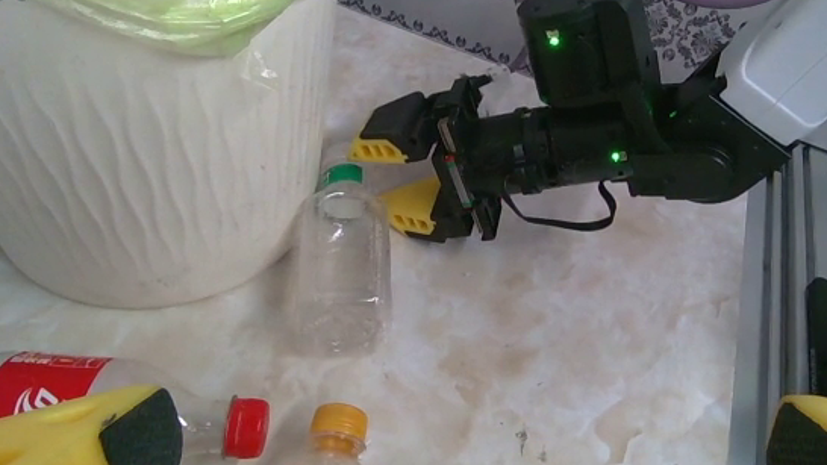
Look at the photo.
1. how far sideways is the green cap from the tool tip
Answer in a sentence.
It's 95 millimetres to the left.
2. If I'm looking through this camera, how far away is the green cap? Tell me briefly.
Looks like 447 millimetres.
